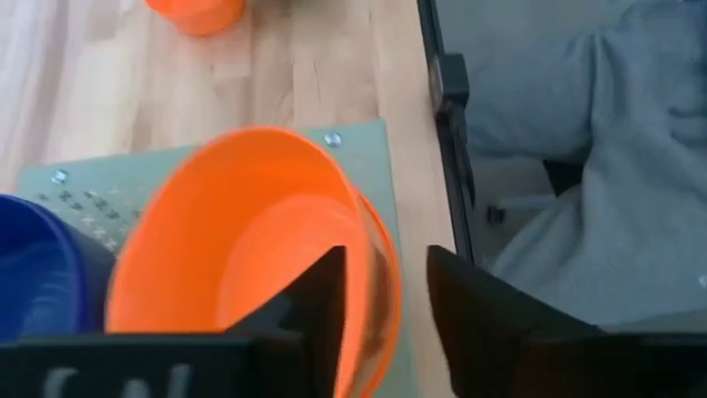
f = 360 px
> If the orange bowl at pixel (259, 203) stays put, which way does the solid dark blue mini bowl at pixel (50, 299) go to reach it, right or left?
A: left B: right
B: right
> Assuming the solid dark blue mini bowl at pixel (50, 299) stays put, should the orange bowl at pixel (259, 203) be carried down or up in the picture to reach it?
A: up B: down
B: down
> If the camera-carrying gripper advances 5 inches, do the fingertips travel past the point even with the solid dark blue mini bowl at pixel (50, 299)?
A: No B: Yes
B: Yes
> Will the fingertips stop short of the orange bowl at pixel (259, 203) if the gripper is pushed forward 3 inches?
A: Yes B: No
B: No
